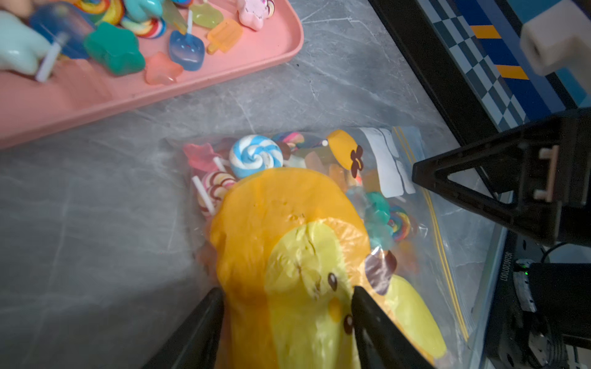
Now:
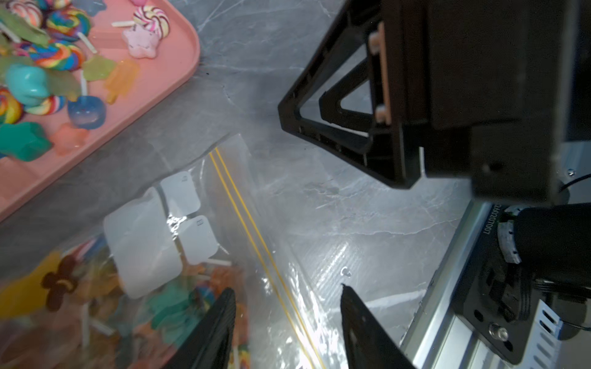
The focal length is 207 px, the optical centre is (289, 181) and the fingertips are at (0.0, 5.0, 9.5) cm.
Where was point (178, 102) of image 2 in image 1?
[270, 79]
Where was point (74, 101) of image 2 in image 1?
[182, 34]
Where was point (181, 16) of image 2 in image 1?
[289, 5]
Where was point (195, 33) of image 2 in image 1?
[300, 24]
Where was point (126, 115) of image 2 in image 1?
[224, 70]
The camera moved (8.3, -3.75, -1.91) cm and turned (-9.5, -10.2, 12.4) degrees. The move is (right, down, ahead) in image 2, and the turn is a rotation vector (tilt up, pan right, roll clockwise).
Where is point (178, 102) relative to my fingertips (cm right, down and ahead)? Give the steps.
Same point in image 1: (270, 79)
Lens distortion: small
With the camera's turn undone = (270, 79) rotated by (9.5, 10.2, -12.4) degrees = (279, 37)
Shift in x = 279 - 178 = 101 px
Pixels from centre = 279 - 289 = -10 px
Depth = (focal length × move right - pixels from centre × move ahead) / shift = (207 × 8.3 - (-10) × (-1.91)) / 101 = (1718.1 - 19.1) / 101 = 1699 / 101 = 16.8 cm
Right of the camera ≈ -9.0 cm
Down from the camera ≈ -6.0 cm
From the fingertips = (right, down, depth) - fingertips = (-9.0, -6.0, 16.8) - (0.0, 5.0, 9.5) = (-9.0, -11.0, 7.3) cm
Between the fingers? no
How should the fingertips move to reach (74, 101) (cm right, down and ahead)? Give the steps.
Same point in image 1: (182, 34)
Lens distortion: small
With the camera's turn undone = (182, 34) rotated by (9.5, 10.2, -12.4) degrees = (182, 18)
Shift in x = 182 - 74 = 108 px
Pixels from centre = 182 - 289 = -107 px
Depth = (focal length × move right - pixels from centre × move ahead) / shift = (207 × 8.3 - (-107) × (-1.91)) / 108 = (1718.1 - 204.37) / 108 = 1513.73 / 108 = 14.0 cm
Right of the camera ≈ -14.6 cm
Down from the camera ≈ -5.1 cm
From the fingertips = (right, down, depth) - fingertips = (-14.6, -5.1, 14.0) - (0.0, 5.0, 9.5) = (-14.6, -10.1, 4.5) cm
Between the fingers? no
